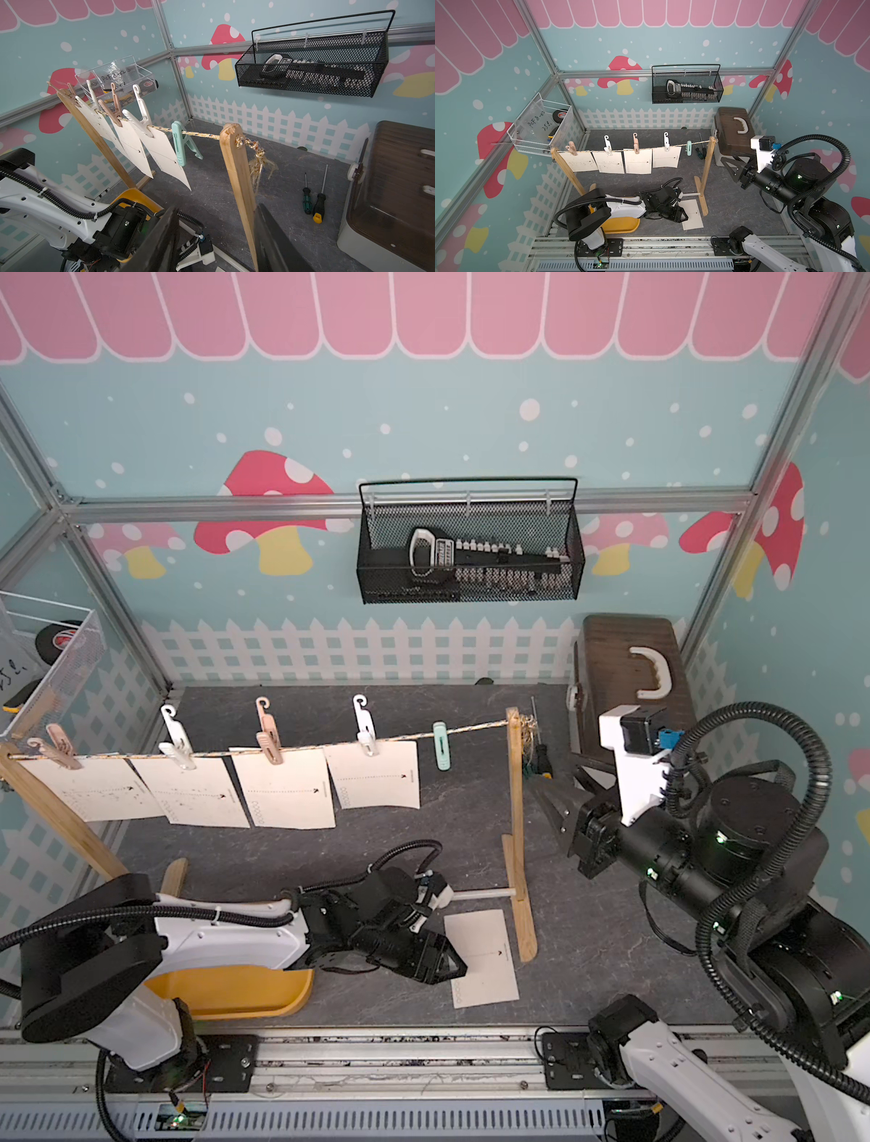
the teal clothespin at pixel (179,144) distance along gripper axis (cm):
10.7
the teal clothespin at pixel (179,144) offset left or right (cm; count left as positive):
4.6
